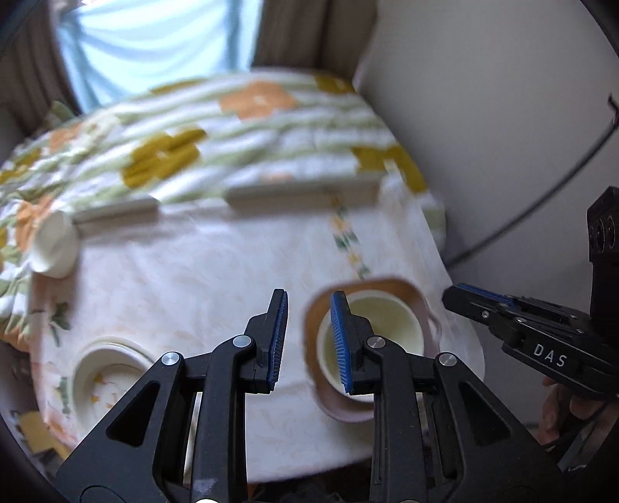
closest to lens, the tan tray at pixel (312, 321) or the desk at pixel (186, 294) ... The tan tray
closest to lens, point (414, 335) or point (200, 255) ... Point (414, 335)
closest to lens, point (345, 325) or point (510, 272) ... Point (345, 325)
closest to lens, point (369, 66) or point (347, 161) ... Point (347, 161)
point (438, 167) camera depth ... 69.8 cm
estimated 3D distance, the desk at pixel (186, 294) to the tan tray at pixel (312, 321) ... 15.8 cm
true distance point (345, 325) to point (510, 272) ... 66.4 cm
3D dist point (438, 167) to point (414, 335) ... 68.7 cm
